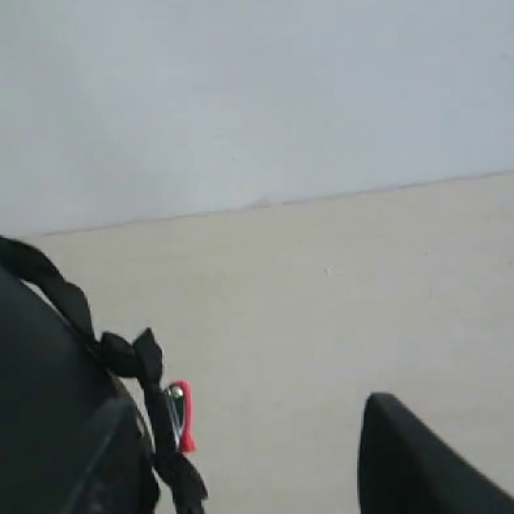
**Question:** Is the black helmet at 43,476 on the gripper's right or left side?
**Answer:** left

